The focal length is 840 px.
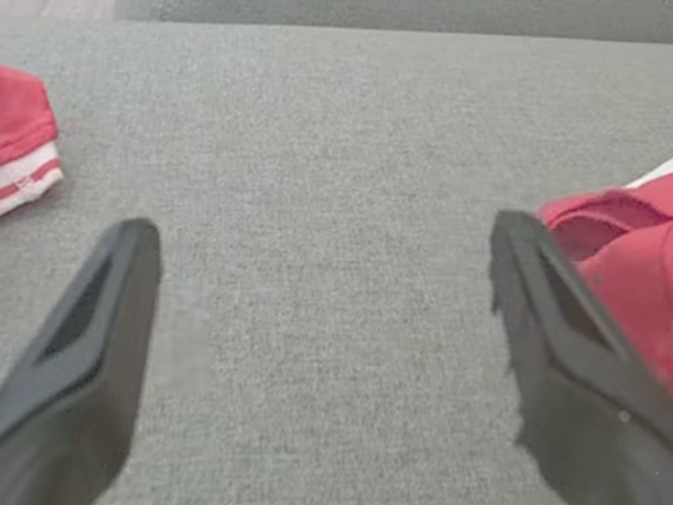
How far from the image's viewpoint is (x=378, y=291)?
0.849 feet

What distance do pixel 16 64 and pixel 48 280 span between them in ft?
0.51

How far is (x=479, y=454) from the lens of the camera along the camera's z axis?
0.721 feet

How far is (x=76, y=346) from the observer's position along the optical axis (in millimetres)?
83

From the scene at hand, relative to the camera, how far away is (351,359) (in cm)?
23.8

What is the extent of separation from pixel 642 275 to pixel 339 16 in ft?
1.44

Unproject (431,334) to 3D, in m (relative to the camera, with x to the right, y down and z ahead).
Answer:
(0.028, 0.023, 0.248)

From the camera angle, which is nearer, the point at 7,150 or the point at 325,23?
the point at 7,150

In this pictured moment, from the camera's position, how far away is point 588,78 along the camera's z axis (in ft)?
1.30

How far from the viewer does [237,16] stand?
1.906ft

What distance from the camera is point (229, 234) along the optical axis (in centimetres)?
27.2

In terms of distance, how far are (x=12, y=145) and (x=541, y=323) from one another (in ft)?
0.76

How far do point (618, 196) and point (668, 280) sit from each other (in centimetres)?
5.2

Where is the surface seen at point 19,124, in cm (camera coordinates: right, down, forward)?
(-10.7, -4.3, 27.9)

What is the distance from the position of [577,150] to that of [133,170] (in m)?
0.17

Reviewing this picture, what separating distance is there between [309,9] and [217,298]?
37.9cm

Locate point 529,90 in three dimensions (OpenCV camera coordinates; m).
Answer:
(0.088, -0.074, 0.379)

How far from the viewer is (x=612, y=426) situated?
7.7cm

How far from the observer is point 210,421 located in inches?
8.62
